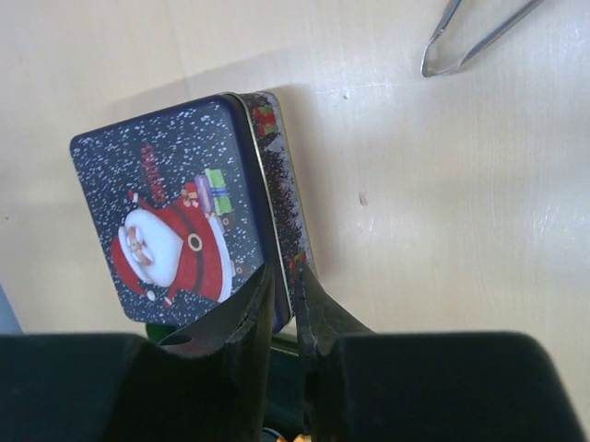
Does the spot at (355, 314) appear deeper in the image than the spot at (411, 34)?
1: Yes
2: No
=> 1
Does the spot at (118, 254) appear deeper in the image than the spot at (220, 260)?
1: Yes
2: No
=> 1
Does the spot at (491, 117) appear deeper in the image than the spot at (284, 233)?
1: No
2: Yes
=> 1
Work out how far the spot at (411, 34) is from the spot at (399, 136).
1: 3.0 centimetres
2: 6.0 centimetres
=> 2
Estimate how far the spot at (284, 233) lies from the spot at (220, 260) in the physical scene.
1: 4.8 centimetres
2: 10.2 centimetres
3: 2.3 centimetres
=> 1
